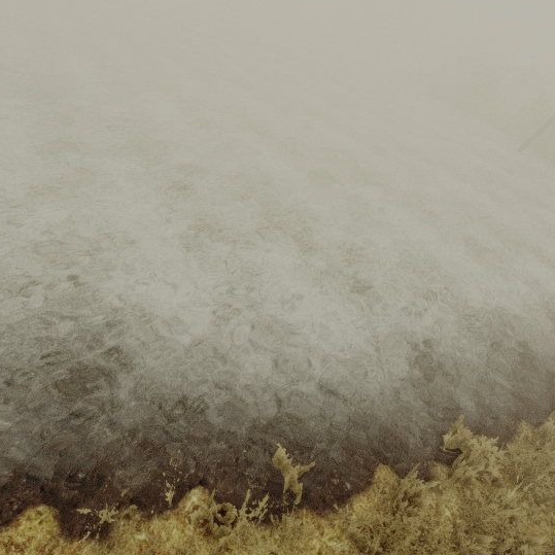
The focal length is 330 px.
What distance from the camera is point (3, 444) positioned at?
3471mm

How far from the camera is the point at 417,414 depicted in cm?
453

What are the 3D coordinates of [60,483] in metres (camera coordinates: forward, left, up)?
(3.26, 2.14, -2.04)

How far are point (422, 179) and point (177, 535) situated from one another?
1324 cm

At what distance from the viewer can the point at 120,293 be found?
5.49 metres

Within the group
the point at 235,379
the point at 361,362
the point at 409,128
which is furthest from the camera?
the point at 409,128

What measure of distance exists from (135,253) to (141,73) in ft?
49.1

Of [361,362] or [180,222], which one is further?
[180,222]

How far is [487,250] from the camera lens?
29.7 feet

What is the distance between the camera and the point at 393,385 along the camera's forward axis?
16.0 feet

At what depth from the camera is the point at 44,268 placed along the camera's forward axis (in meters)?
5.66

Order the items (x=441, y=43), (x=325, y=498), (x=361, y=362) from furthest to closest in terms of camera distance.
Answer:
1. (x=441, y=43)
2. (x=361, y=362)
3. (x=325, y=498)

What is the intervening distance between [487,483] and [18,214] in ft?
29.3

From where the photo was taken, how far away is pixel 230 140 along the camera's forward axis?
39.6 feet

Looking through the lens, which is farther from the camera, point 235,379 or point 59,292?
point 59,292

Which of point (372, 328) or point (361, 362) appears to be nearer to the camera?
point (361, 362)

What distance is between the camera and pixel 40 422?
3.69m

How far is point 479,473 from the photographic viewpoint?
3.97 m

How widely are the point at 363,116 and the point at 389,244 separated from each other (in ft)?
45.8

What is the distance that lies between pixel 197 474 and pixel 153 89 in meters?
16.5

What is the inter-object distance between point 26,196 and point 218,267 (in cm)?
442

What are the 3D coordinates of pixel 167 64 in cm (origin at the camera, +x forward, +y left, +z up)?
(2003, 637, 1236)
